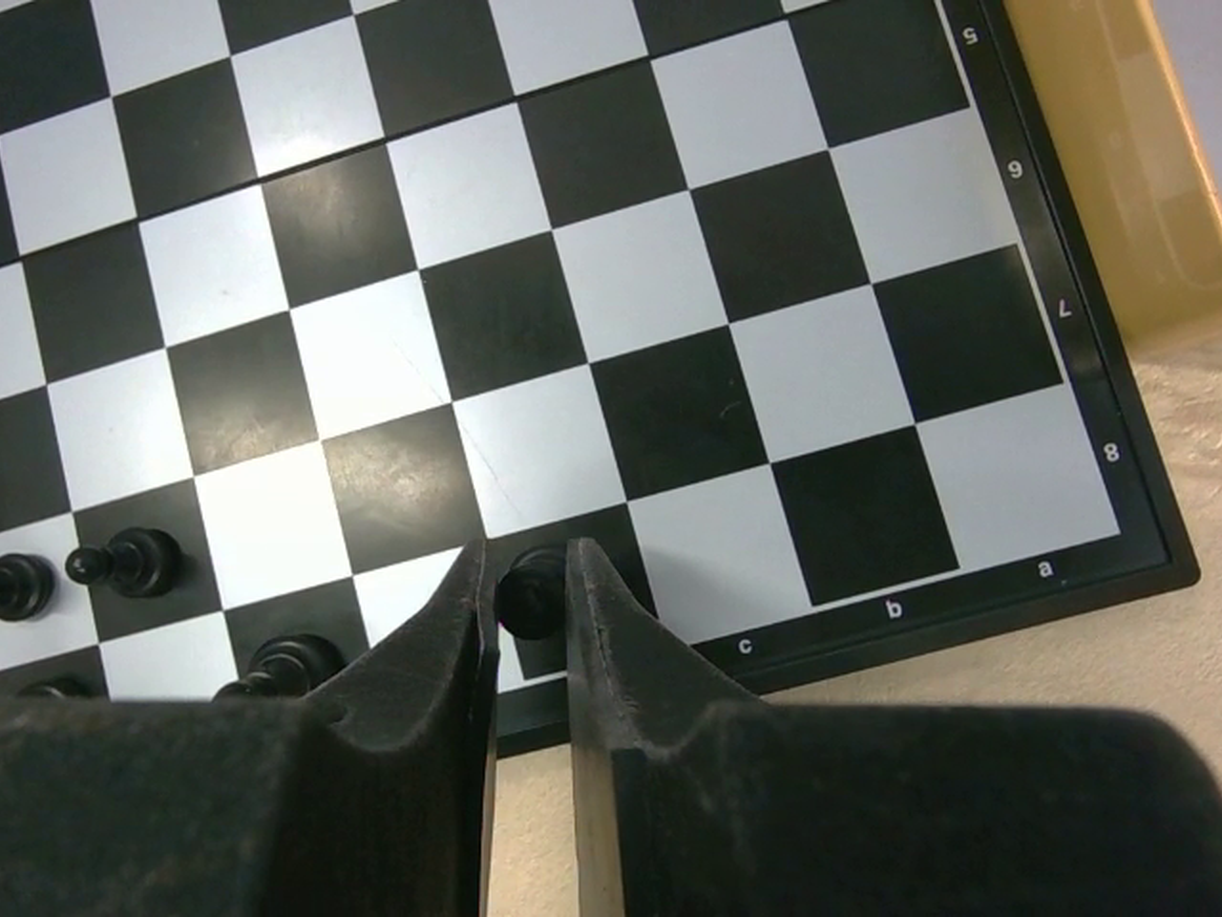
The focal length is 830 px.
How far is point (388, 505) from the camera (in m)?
0.185
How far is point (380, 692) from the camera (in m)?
0.081
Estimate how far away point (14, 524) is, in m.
0.195
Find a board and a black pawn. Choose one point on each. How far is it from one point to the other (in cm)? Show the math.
Board: pixel (367, 281), depth ≈ 18.9 cm
Black pawn: pixel (130, 564), depth ≈ 18.0 cm
Difference in the image plane ≈ 8.1 cm
Depth difference = 18.9 − 18.0 = 0.9 cm
Distance = √(difference in the image plane² + depth difference²) = √(8.1² + 0.9²) = 8.1 cm
